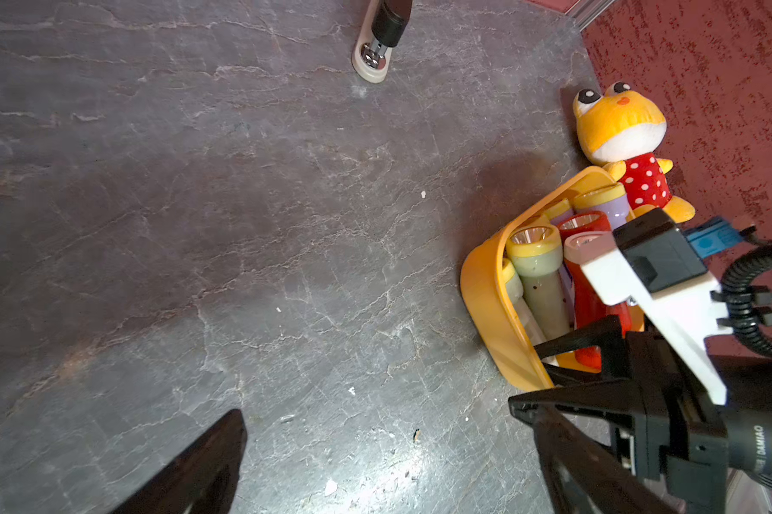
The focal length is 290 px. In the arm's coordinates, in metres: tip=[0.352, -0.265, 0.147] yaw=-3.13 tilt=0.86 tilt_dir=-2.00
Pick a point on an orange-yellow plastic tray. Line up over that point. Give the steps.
Orange-yellow plastic tray: pixel (489, 306)
Where the gripper would land: (308, 381)
Offset right in the picture ≈ 0.142 m
Offset up in the picture ≈ 0.052 m
Picture right, in the arm's axes = (cos(yaw), sin(yaw)) = (cos(-3.13), sin(-3.13)) = (-1.000, -0.012)
Picture up, in the arm's axes = (-sin(yaw), cos(yaw)) = (0.012, -1.000)
Move = offset right × picture right + offset up × picture up = 0.142 × (-1.000, -0.012) + 0.052 × (0.012, -1.000) = (-0.141, -0.054) m
New position = tip + move = (0.352, -0.265) + (-0.141, -0.054) = (0.211, -0.319) m
Length of the move = √((-0.141)² + (-0.054)²) = 0.151 m
Lined up before moving (within 0.02 m)? 0.151 ≥ 0.02, so no
